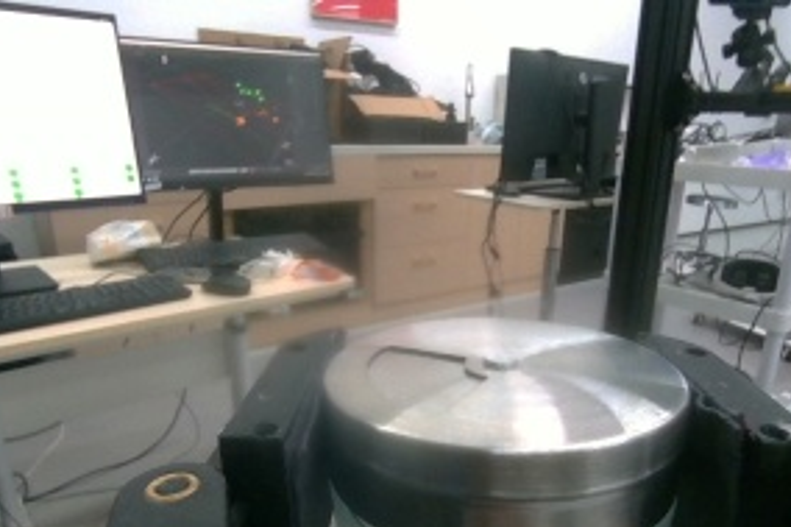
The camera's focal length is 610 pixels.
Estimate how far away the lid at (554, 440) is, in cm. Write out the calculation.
True size ≈ 4.5 cm
Edge pixels: (332, 440), (678, 440)
Apparent size = 678 - 332 = 346 px
Distance from the camera = focal length * true size / apparent size = 610 * 4.5 / 346 = 7.9 cm
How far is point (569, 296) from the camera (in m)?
3.325
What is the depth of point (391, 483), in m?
0.076
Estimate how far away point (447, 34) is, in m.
3.240
